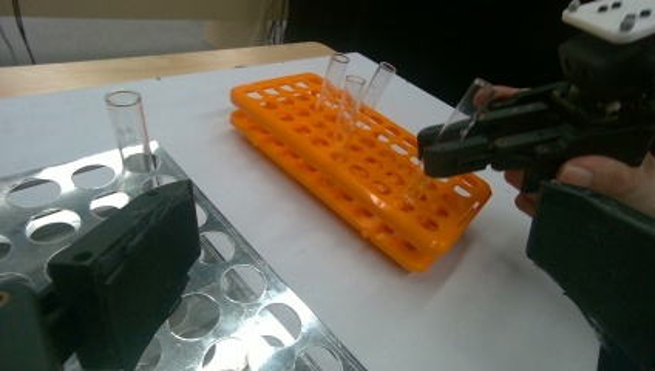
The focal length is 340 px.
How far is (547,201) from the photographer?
0.084 meters

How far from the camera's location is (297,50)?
640 millimetres

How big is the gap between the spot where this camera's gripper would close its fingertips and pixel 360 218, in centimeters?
16.4

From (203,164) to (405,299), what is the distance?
20.7cm

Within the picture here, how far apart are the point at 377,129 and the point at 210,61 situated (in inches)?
12.48

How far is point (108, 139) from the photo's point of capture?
0.296 m

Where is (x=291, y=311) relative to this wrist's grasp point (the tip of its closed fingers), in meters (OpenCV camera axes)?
(-0.025, 0.051, 0.030)

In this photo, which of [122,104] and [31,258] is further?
[122,104]

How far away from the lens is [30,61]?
1236 mm

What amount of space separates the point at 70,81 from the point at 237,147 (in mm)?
223

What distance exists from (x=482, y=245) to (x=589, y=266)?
10.57 inches

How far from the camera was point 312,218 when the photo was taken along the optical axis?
28.8cm

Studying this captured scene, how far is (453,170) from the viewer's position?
21.9 centimetres

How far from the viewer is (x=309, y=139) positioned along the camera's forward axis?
29.0 cm

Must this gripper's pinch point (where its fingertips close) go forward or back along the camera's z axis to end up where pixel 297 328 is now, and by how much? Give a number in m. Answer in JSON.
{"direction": "forward", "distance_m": 0.025}

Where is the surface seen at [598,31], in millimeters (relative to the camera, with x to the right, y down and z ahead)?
(158, -89, 193)

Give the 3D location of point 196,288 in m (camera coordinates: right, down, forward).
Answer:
(-0.053, 0.042, 0.137)

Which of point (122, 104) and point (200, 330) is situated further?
point (122, 104)

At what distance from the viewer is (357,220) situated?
27.1 centimetres

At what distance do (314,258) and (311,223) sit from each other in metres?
0.037

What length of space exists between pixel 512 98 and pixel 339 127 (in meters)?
0.130

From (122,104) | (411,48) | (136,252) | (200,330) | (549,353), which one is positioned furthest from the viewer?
(411,48)

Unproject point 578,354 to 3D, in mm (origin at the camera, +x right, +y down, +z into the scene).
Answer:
(190, 128, 251)

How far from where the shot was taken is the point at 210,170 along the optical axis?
0.984 ft

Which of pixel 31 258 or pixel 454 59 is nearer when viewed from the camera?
pixel 31 258

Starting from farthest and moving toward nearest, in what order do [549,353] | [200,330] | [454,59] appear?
[454,59] > [549,353] > [200,330]

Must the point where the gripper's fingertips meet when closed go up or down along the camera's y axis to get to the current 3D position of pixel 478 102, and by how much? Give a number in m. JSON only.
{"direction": "up", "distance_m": 0.053}
